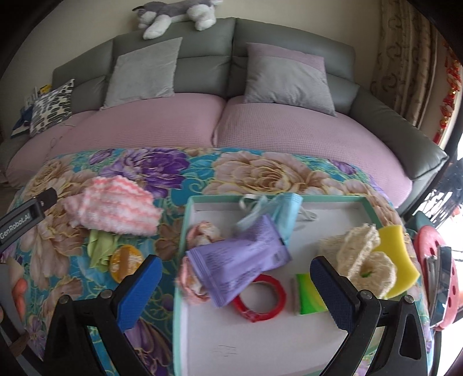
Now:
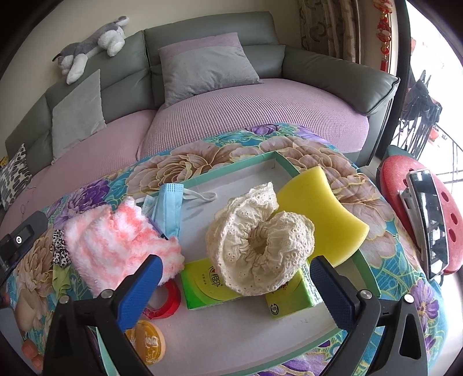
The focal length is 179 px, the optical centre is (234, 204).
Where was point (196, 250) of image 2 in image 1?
[299, 262]
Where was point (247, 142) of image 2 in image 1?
[334, 175]
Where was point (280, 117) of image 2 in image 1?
[353, 159]
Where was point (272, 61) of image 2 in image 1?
[345, 97]
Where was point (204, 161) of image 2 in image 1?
[300, 179]
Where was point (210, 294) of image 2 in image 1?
[321, 304]
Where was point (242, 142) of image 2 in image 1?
[330, 174]
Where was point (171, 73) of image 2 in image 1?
[258, 72]
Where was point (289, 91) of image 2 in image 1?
[359, 135]
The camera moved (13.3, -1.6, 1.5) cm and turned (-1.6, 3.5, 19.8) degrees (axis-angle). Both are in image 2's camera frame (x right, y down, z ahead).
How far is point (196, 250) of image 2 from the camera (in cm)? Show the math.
Match in image 1: (299, 262)
Lens distortion: too large to triangulate
Estimated depth ≈ 19.9 cm
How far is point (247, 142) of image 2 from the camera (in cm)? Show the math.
Match in image 1: (334, 175)
Lens distortion: too large to triangulate
Estimated depth ≈ 32.9 cm
